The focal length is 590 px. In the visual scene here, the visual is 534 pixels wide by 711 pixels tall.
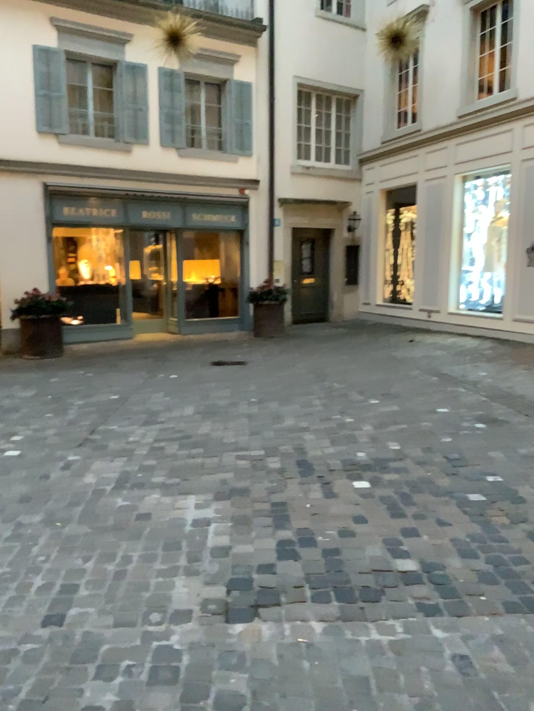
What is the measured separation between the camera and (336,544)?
284 cm

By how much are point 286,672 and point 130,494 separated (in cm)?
169

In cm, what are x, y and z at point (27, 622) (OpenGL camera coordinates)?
(-90, -104, -225)

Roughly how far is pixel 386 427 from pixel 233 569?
2331 millimetres

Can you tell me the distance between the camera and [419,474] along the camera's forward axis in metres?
3.68

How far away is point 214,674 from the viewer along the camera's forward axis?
1.95 metres

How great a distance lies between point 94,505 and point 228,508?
2.42 feet

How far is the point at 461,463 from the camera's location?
3.84 metres

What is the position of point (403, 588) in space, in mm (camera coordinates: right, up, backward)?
(568, -999, -2459)

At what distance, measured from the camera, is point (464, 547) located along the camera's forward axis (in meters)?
2.80

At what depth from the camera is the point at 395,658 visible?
203cm

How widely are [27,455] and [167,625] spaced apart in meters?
2.31

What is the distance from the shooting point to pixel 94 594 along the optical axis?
242 centimetres

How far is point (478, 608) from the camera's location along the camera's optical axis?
2.33 meters

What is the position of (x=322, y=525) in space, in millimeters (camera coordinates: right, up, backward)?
(291, -909, -3045)

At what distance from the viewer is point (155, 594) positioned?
2.42 m
